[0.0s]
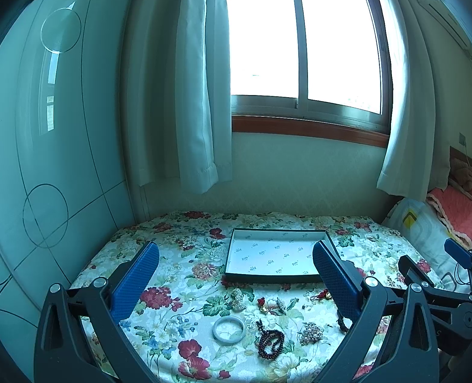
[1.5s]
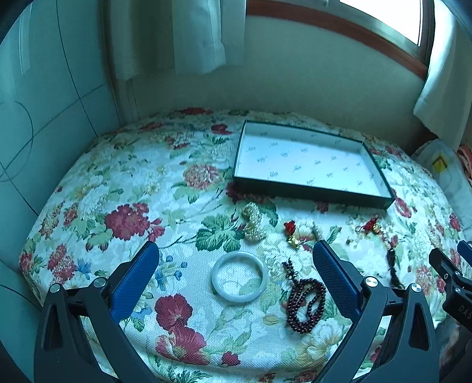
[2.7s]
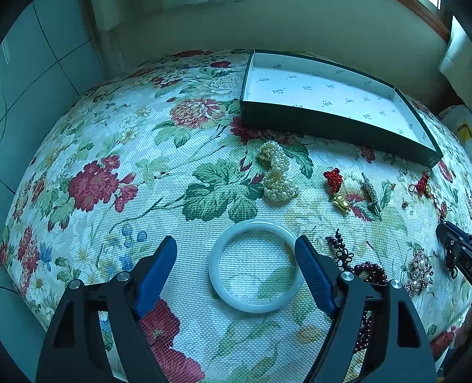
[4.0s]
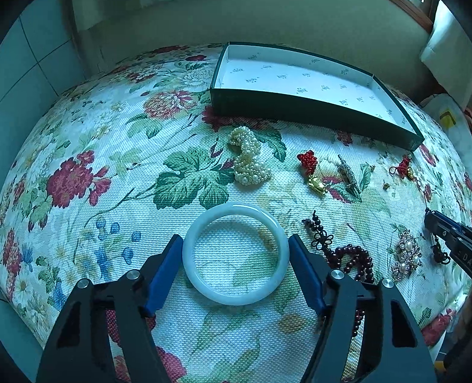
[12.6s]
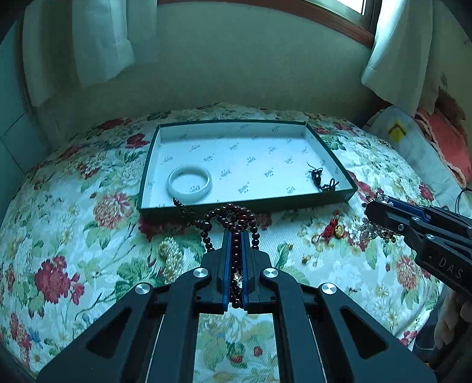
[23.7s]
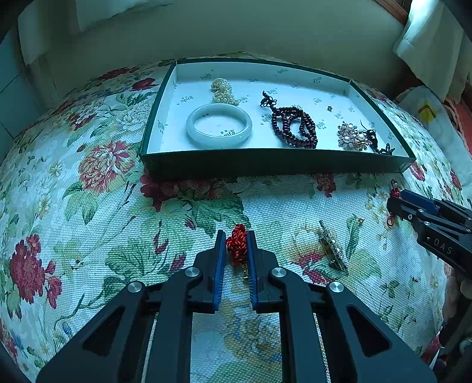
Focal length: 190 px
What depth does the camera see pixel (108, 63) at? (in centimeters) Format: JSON {"estimate_cm": 33.3}
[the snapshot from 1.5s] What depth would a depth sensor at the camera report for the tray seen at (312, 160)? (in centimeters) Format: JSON {"estimate_cm": 38.6}
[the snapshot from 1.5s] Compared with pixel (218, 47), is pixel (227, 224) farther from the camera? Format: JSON {"estimate": false}
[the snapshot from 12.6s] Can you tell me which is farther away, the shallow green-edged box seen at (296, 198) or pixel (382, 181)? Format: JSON {"estimate": "pixel (382, 181)"}
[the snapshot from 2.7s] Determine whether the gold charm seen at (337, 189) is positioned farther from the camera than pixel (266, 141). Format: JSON {"estimate": false}
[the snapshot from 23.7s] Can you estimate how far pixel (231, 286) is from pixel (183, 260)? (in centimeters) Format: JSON {"estimate_cm": 3.7}
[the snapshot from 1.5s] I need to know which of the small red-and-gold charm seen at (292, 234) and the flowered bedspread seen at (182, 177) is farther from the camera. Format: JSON {"estimate": "flowered bedspread"}
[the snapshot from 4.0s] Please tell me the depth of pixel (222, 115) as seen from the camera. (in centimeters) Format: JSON {"estimate_cm": 19.5}
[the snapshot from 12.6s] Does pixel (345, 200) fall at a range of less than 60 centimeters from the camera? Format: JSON {"estimate": true}
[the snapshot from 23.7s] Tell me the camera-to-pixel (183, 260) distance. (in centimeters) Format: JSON {"estimate_cm": 11.9}
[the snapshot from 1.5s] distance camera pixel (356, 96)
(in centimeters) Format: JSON {"estimate_cm": 53.5}
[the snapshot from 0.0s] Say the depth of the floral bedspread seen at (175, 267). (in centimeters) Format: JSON {"estimate_cm": 48.4}
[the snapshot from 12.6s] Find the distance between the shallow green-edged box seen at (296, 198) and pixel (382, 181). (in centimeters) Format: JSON {"estimate_cm": 28.4}
